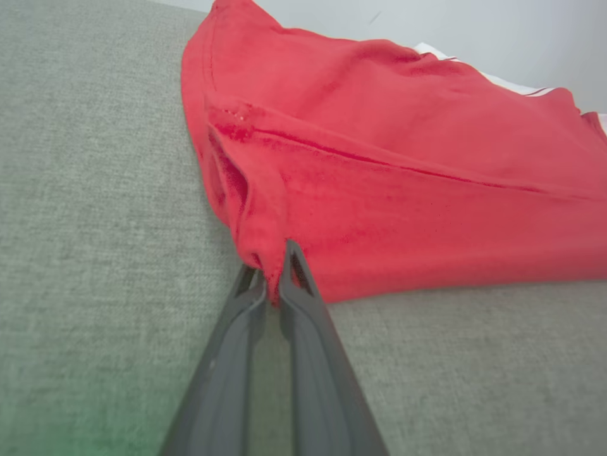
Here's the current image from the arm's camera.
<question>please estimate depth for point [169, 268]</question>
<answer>~9.9 cm.</answer>
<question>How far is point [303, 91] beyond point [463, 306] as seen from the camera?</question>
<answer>~5.1 cm.</answer>
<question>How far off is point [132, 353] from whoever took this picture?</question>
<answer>~8.1 cm.</answer>
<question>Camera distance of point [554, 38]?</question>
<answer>~54.2 cm.</answer>
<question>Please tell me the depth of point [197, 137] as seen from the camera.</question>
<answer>~13.8 cm.</answer>
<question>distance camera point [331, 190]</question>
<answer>~14.7 cm.</answer>
